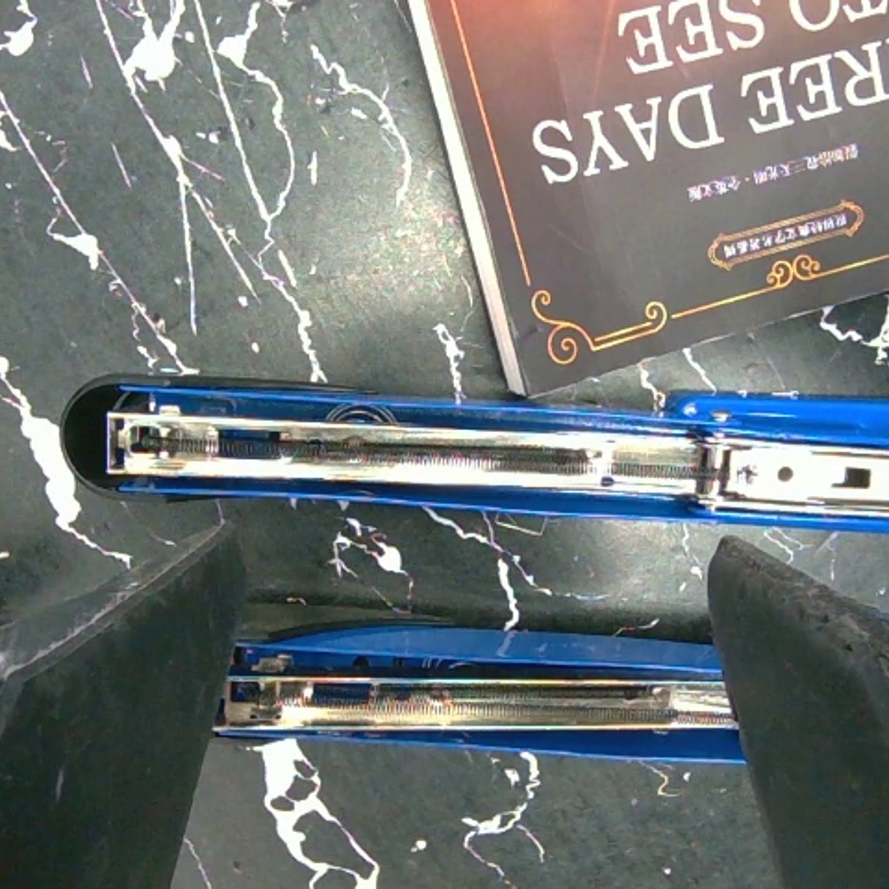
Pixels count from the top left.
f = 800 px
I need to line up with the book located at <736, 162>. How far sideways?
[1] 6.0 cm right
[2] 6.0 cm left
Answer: [1] 6.0 cm right
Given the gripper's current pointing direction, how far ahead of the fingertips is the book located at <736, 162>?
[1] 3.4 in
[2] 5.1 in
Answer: [1] 3.4 in
